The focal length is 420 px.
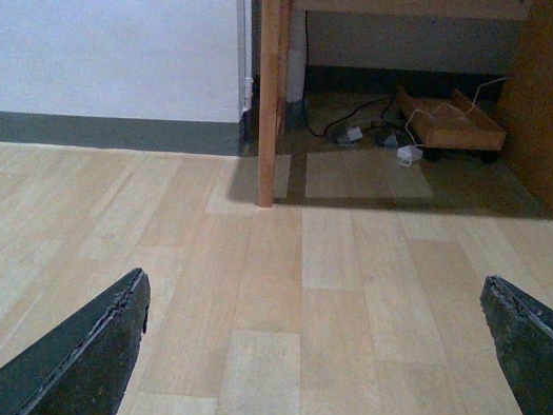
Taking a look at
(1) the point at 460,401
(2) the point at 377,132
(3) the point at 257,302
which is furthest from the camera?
(2) the point at 377,132

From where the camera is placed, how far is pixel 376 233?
99.9 centimetres

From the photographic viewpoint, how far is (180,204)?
1.07 m

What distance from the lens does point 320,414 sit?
614mm

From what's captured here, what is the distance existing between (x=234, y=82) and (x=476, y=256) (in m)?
0.72

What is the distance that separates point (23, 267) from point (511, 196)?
121.6cm

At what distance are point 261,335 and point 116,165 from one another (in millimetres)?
734

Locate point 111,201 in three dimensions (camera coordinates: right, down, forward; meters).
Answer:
(-0.420, -0.015, 1.066)

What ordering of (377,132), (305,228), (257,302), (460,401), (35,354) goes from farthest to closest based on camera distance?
1. (377,132)
2. (305,228)
3. (257,302)
4. (460,401)
5. (35,354)

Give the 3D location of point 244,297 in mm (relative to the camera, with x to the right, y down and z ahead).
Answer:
(-60, 172, 810)

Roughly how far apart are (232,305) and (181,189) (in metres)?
0.45

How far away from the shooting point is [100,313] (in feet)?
0.27

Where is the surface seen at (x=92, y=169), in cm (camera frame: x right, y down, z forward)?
(-52.6, -11.0, 119.6)

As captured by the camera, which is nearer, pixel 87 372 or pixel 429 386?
pixel 87 372

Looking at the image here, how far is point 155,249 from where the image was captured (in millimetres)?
924

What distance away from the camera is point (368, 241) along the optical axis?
0.97 m

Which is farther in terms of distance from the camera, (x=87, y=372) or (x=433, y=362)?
(x=433, y=362)

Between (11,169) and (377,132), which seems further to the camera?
(377,132)

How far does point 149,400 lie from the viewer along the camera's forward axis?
626mm

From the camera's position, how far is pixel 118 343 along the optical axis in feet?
0.28

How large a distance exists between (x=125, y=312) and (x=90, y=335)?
11mm

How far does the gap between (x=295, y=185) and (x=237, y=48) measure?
1.279 ft

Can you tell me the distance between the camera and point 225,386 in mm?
652
